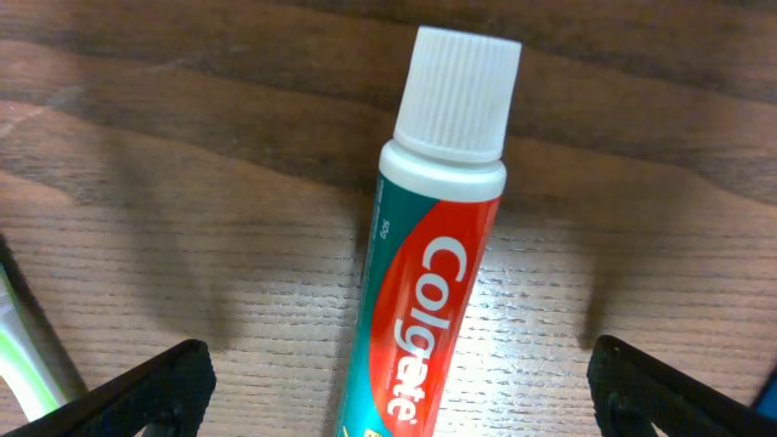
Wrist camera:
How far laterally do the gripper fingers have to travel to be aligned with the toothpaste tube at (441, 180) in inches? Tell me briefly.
Something like 0.3 in right.
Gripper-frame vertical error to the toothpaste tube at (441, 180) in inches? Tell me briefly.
Just 2.0 in up.
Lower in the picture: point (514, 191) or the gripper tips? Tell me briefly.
In the picture, the gripper tips appear lower than point (514, 191).
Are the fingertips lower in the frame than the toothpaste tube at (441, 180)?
Yes.
